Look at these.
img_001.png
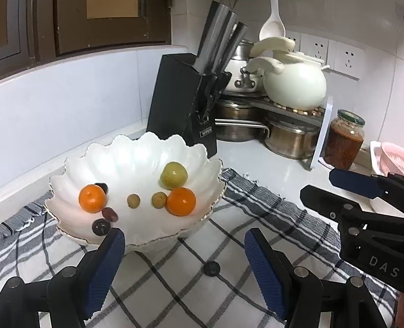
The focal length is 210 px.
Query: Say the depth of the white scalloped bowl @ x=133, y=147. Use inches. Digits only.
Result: 16
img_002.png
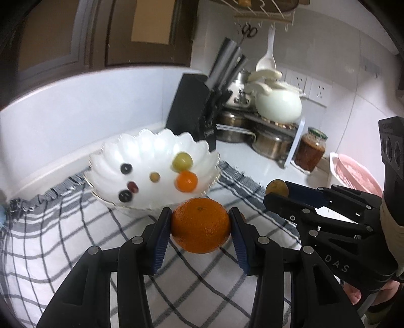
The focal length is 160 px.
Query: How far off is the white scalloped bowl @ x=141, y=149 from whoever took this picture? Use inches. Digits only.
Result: 16
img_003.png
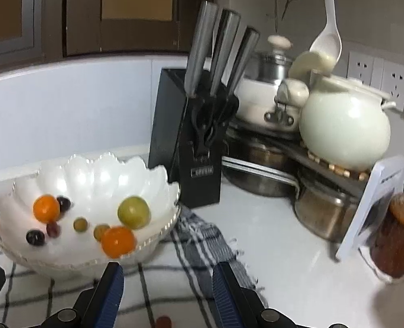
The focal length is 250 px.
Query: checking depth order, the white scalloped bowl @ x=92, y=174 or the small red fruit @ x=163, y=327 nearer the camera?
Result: small red fruit
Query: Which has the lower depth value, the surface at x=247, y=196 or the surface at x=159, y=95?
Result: surface at x=159, y=95
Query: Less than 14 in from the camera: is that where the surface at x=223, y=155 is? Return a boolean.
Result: false
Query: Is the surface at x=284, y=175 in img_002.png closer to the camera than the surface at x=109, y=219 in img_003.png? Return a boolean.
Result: false
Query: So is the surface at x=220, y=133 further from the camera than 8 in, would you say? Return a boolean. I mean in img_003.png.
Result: true
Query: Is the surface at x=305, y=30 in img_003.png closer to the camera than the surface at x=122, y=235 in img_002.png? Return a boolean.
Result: false
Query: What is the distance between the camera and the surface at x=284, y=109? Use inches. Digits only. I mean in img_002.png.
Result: 15
